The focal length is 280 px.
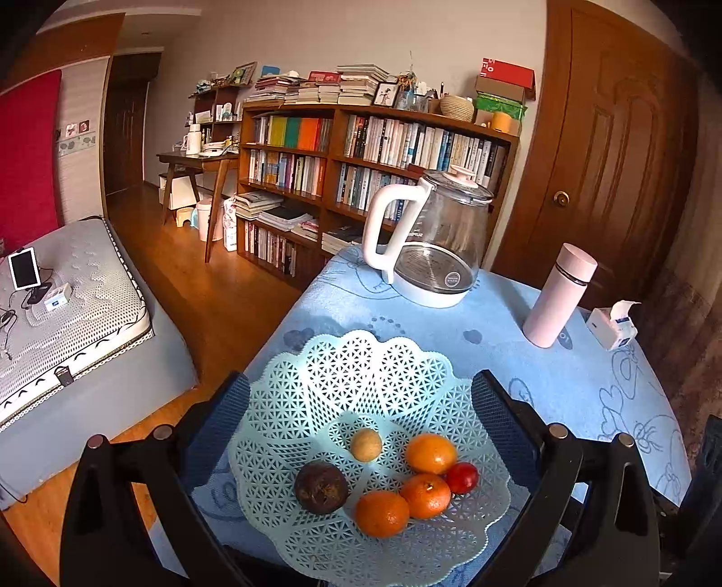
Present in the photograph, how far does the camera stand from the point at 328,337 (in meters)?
0.236

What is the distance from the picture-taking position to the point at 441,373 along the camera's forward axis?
0.816ft

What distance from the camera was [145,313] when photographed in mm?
756

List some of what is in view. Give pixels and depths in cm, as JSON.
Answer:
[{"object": "pale-blue lattice plastic basket", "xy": [315, 361], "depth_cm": 23.2}]

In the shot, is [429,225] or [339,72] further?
[339,72]

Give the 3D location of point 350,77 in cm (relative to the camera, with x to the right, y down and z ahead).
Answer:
(-3.7, -99.3, 97.7)

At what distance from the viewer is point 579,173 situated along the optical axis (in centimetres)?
81.5

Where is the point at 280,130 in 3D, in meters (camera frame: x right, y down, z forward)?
(-0.484, -1.016, 1.447)

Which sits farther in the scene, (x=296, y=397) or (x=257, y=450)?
(x=296, y=397)

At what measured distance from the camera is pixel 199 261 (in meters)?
1.840

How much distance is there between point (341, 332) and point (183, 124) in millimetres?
3661

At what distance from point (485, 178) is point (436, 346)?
0.907m

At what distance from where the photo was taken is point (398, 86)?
3.152 feet

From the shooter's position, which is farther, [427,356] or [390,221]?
[390,221]

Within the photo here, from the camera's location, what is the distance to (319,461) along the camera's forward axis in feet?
0.568

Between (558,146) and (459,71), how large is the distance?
0.568 meters

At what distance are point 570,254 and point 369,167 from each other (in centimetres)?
109.9

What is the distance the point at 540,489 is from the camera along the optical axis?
0.044 m
